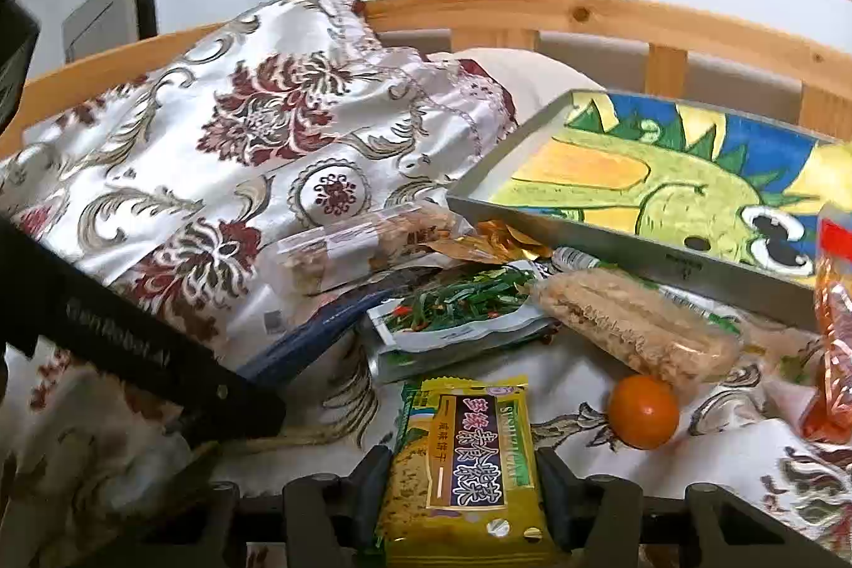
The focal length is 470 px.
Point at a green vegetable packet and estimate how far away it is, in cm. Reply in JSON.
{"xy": [458, 309], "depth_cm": 23.2}
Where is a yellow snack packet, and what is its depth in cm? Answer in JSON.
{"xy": [468, 471], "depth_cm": 12.4}
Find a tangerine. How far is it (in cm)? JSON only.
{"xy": [642, 411], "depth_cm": 18.7}
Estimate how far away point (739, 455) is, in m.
0.14
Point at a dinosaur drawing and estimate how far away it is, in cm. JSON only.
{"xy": [678, 211], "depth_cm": 33.2}
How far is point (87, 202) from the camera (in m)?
0.28
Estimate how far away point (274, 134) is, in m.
0.43
